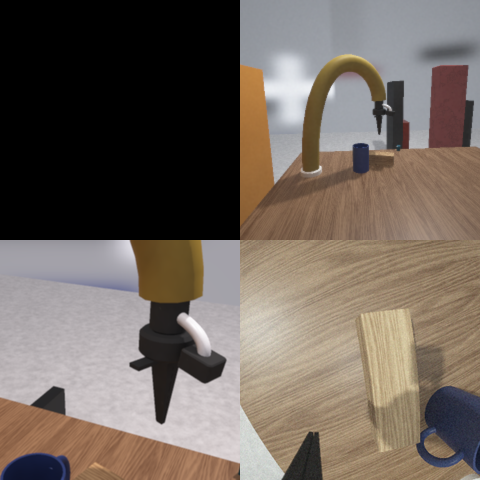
Operator: Pixel (386, 281) is how far from the camera in inches? Number only.
Robot: 9
Operator: What distance separates the mug located at (468, 429) from the camera in inches? Number only.
Robot: 6
Operator: Is pixel (387, 399) nearer to the camera than pixel (356, 369), or the other way round?
Robot: pixel (387, 399)
Operator: How far is pixel (471, 333) from me, looking through this camera in inches? Number only.
Robot: 10
Operator: what depth is pixel (342, 268) at
Give it in inches. Number only.
Robot: 8
Operator: Let me know the depth of pixel (400, 332). Give it in inches. Number only.
Robot: 7
Operator: Say the depth of pixel (398, 472). Give it in inches. Number only.
Robot: 10
Operator: How much is the distance from the mug located at (468, 429) to pixel (386, 281) in inches? Number only.
Robot: 8
